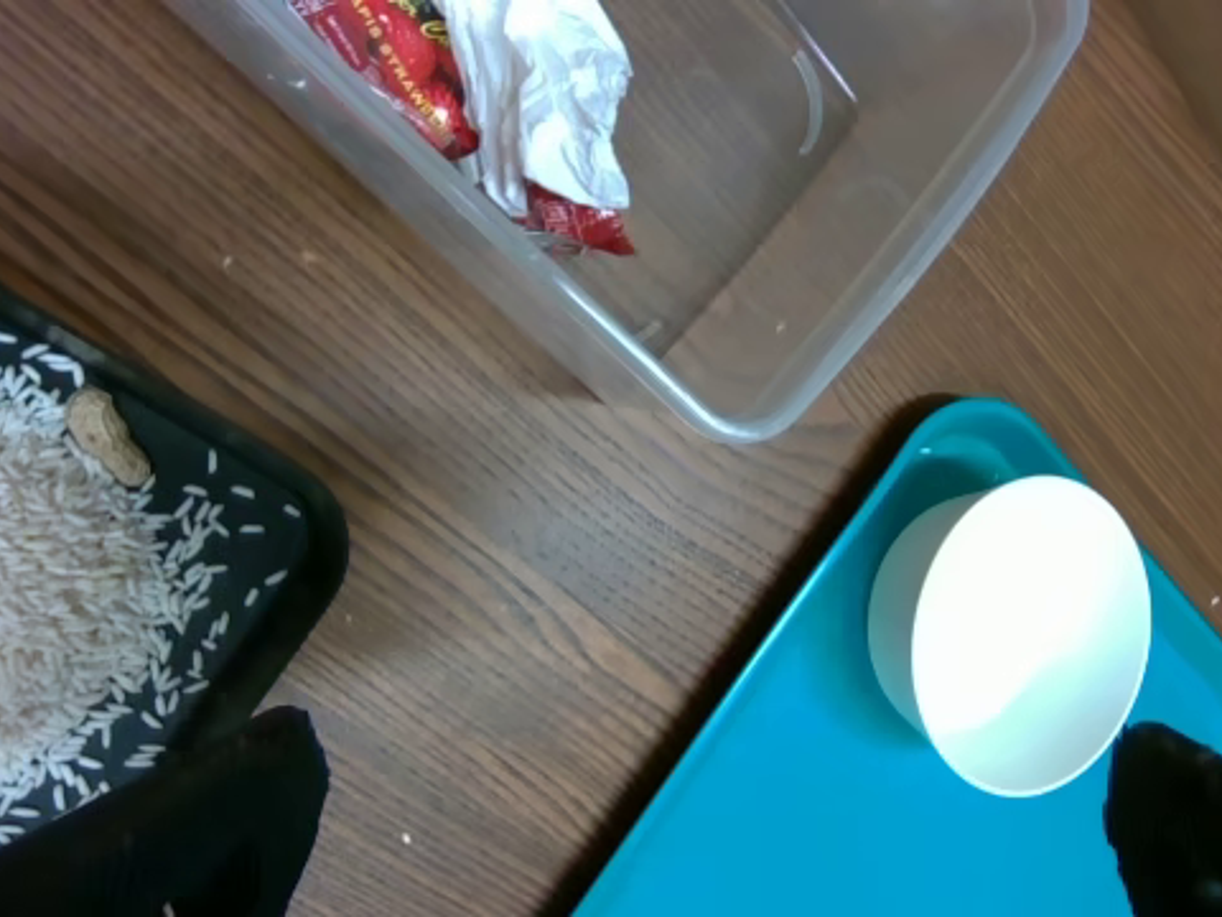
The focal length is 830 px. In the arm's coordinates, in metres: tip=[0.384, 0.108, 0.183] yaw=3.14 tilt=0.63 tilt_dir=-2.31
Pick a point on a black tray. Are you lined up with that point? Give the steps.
Black tray: at (182, 431)
Spot straight below the gripper: (456, 558)
Error right in the picture ≈ -0.075 m
Error up in the picture ≈ 0.039 m
Picture right, in the arm's axes = (cos(yaw), sin(yaw)) = (cos(3.14), sin(3.14)) = (-1.000, 0.002)
Picture up, in the arm's axes = (-sin(yaw), cos(yaw)) = (-0.002, -1.000)
Move = error right × picture right + error up × picture up = -0.075 × (-1.000, 0.002) + 0.039 × (-0.002, -1.000) = (0.075, -0.039) m
Target = tip + move = (0.384, 0.108) + (0.075, -0.039) = (0.459, 0.069) m
Length of the move = √(0.075² + (-0.039)²) = 0.085 m
Lined up (within 0.02 m)? 0.085 ≥ 0.02, so no
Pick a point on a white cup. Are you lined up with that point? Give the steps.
White cup: at (1011, 589)
Spot straight below the gripper: (456, 558)
Error right in the picture ≈ 0.219 m
Error up in the picture ≈ -0.021 m
Picture right, in the arm's axes = (cos(yaw), sin(yaw)) = (cos(3.14), sin(3.14)) = (-1.000, 0.002)
Picture up, in the arm's axes = (-sin(yaw), cos(yaw)) = (-0.002, -1.000)
Move = error right × picture right + error up × picture up = 0.219 × (-1.000, 0.002) + (-0.021) × (-0.002, -1.000) = (-0.219, 0.021) m
Target = tip + move = (0.384, 0.108) + (-0.219, 0.021) = (0.165, 0.129) m
Length of the move = √((-0.219)² + 0.021²) = 0.220 m
Lined up (within 0.02 m)? 0.220 ≥ 0.02, so no
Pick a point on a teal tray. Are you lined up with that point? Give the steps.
Teal tray: at (813, 816)
Spot straight below the gripper: (456, 558)
Error right in the picture ≈ 0.135 m
Error up in the picture ≈ -0.108 m
Picture right, in the arm's axes = (cos(yaw), sin(yaw)) = (cos(3.14), sin(3.14)) = (-1.000, 0.002)
Picture up, in the arm's axes = (-sin(yaw), cos(yaw)) = (-0.002, -1.000)
Move = error right × picture right + error up × picture up = 0.135 × (-1.000, 0.002) + (-0.108) × (-0.002, -1.000) = (-0.135, 0.108) m
Target = tip + move = (0.384, 0.108) + (-0.135, 0.108) = (0.249, 0.216) m
Length of the move = √((-0.135)² + 0.108²) = 0.173 m
Lined up (within 0.02 m)? 0.173 ≥ 0.02, so no
